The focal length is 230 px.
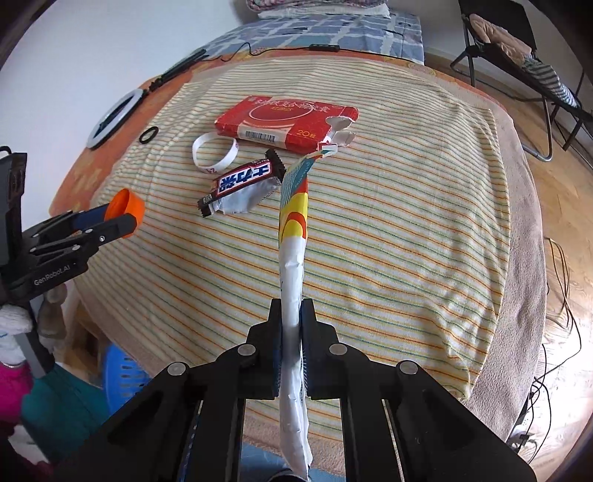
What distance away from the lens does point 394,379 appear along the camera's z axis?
0.201 ft

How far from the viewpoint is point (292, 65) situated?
299 mm

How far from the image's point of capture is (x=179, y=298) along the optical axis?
18.7cm

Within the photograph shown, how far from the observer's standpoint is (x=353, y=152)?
0.208 m

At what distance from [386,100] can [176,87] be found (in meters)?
0.511

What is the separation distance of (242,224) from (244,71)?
32.9 centimetres

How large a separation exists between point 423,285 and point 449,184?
0.354 feet

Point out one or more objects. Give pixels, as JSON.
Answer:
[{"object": "blue basket", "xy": [124, 375]}]

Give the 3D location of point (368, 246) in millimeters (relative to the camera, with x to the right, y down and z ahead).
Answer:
(60, 0, 172)

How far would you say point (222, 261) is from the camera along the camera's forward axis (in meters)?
0.190

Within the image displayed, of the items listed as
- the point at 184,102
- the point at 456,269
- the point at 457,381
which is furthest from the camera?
the point at 184,102

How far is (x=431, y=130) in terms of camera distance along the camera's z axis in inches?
7.99

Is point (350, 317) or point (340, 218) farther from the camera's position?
point (340, 218)

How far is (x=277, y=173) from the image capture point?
20.3 cm

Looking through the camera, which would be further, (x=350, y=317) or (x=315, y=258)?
(x=315, y=258)

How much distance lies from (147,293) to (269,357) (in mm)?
186

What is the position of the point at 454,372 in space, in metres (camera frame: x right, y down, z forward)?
(0.120, 0.093, 0.117)

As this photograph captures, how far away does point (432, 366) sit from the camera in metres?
0.129
